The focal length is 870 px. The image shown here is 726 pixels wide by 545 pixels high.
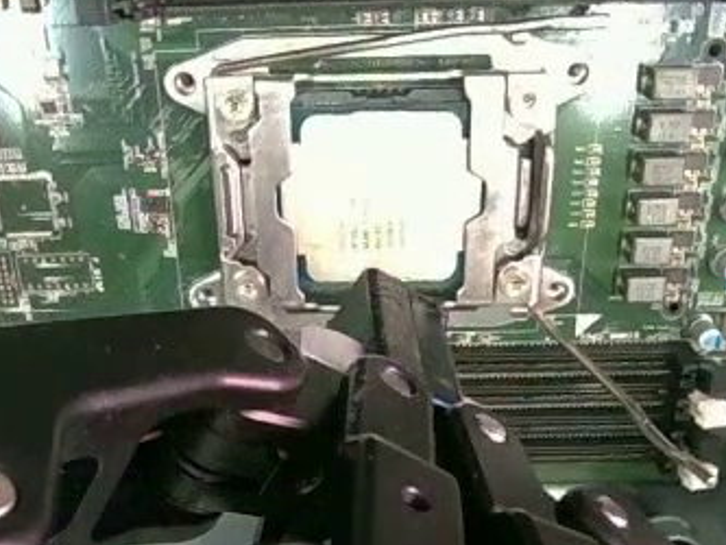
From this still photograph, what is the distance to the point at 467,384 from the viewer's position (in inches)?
9.67

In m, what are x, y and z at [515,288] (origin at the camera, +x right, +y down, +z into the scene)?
(0.040, 0.005, 0.231)

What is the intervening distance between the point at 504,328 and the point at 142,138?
10.9cm

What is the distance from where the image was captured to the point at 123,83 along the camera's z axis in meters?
0.217

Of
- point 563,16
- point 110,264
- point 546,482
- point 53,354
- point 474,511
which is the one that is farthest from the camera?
point 546,482

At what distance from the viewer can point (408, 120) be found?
8.34 inches

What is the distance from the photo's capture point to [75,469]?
0.090 metres

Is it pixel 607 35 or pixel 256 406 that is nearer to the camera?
pixel 256 406

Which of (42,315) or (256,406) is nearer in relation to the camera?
(256,406)

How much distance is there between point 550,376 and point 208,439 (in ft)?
0.522

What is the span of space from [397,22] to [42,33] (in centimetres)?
8.6

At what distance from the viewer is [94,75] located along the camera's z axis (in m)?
0.216

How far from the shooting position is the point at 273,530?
4.32 inches

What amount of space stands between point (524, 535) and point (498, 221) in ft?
0.437

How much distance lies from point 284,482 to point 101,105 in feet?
0.455

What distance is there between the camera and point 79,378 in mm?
86

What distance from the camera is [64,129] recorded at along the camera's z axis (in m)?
0.221

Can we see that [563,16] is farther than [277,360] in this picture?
Yes

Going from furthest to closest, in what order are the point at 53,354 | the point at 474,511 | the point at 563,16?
the point at 563,16, the point at 474,511, the point at 53,354

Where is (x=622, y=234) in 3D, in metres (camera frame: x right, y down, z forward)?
(0.068, -0.010, 0.232)

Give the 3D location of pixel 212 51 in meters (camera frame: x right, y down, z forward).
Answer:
(-0.036, -0.053, 0.213)

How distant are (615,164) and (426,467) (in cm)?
14.7

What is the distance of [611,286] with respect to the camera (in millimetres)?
237
